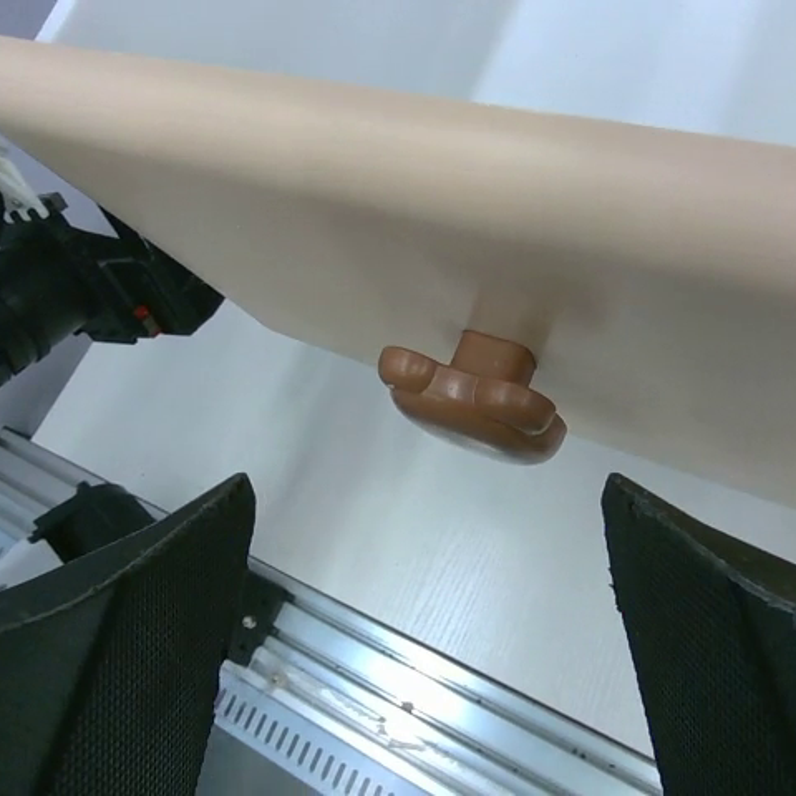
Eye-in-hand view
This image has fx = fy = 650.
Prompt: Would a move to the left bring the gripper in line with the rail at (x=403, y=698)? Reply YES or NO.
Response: YES

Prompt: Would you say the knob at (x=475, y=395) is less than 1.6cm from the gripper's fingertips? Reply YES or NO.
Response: NO

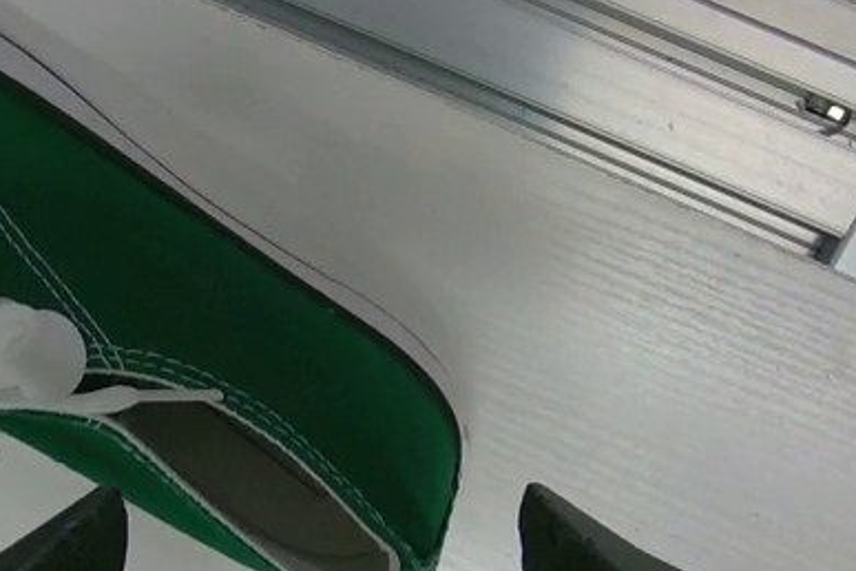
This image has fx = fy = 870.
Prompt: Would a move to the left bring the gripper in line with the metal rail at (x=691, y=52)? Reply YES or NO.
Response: NO

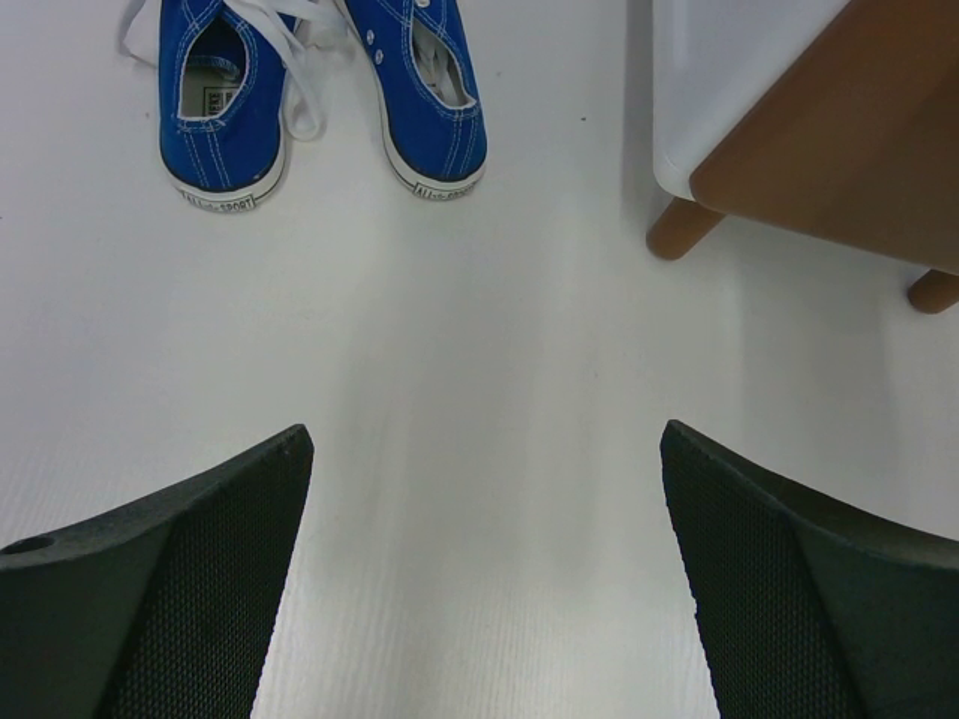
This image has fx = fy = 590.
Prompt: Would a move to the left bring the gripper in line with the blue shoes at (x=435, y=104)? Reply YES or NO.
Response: YES

